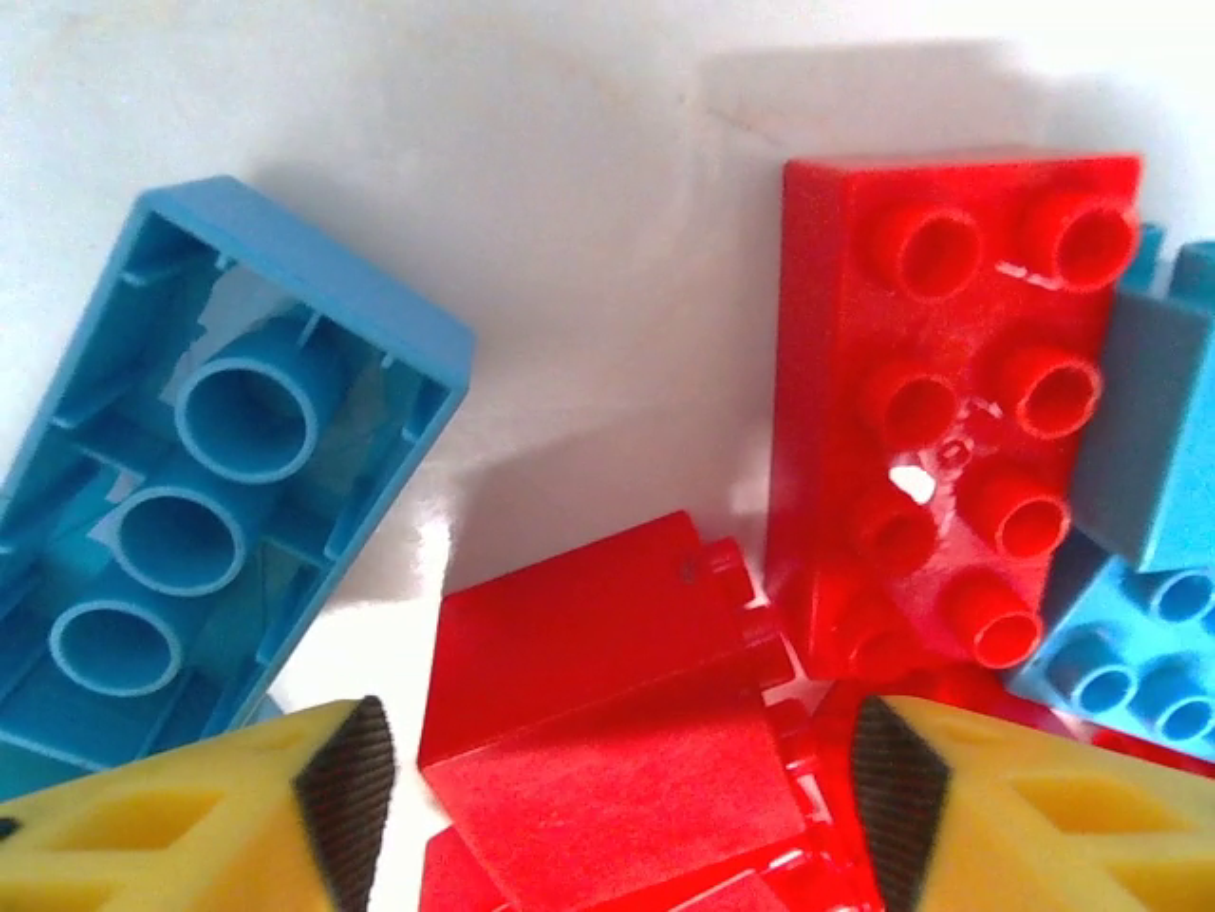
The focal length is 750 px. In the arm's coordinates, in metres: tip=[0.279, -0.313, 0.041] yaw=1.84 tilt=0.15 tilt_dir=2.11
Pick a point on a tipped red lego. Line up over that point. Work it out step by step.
Tipped red lego: at (608, 705)
Where the gripper would land: (621, 732)
Error right in the image ≈ -0.003 m
Error up in the image ≈ 0.012 m
Image right, in the arm's axes = (cos(yaw), sin(yaw)) = (cos(1.84), sin(1.84)) = (-0.266, 0.964)
Image up, in the arm's axes = (-sin(yaw), cos(yaw)) = (-0.964, -0.266)
Move = error right × image right + error up × image up = -0.003 × (-0.266, 0.964) + 0.012 × (-0.964, -0.266) = (-0.011, -0.006) m
Goal = tip + move = (0.279, -0.313) + (-0.011, -0.006) = (0.268, -0.319) m
Length of the move = √((-0.011)² + (-0.006)²) = 0.013 m
Lined up before the move (within 0.02 m)? 0.013 < 0.02, so yes
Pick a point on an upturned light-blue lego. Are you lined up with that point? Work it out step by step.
Upturned light-blue lego: at (211, 494)
Where the gripper would land: (621, 732)
Error right in the image ≈ -0.042 m
Error up in the image ≈ 0.036 m
Image right, in the arm's axes = (cos(yaw), sin(yaw)) = (cos(1.84), sin(1.84)) = (-0.266, 0.964)
Image up, in the arm's axes = (-sin(yaw), cos(yaw)) = (-0.964, -0.266)
Move = error right × image right + error up × image up = -0.042 × (-0.266, 0.964) + 0.036 × (-0.964, -0.266) = (-0.024, -0.050) m
Goal = tip + move = (0.279, -0.313) + (-0.024, -0.050) = (0.255, -0.363) m
Length of the move = √((-0.024)² + (-0.050)²) = 0.055 m
Lined up (within 0.02 m)? 0.055 ≥ 0.02, so no
